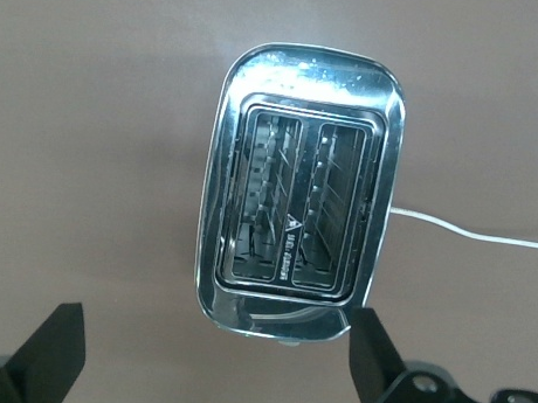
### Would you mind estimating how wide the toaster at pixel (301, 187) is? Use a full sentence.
Edge to edge, the toaster at pixel (301, 187) spans 15.5 centimetres.

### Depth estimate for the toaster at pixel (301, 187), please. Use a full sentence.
The toaster at pixel (301, 187) sits 37.1 centimetres from the camera.

